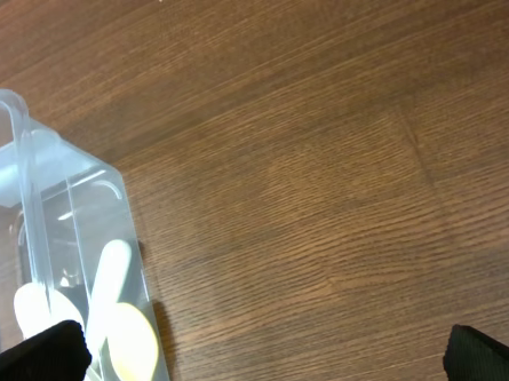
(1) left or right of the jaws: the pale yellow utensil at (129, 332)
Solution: left
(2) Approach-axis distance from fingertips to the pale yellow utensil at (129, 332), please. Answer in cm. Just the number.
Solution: 10.8
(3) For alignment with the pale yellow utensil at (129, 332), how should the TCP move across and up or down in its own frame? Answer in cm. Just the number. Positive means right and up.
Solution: -8.7, -10.1
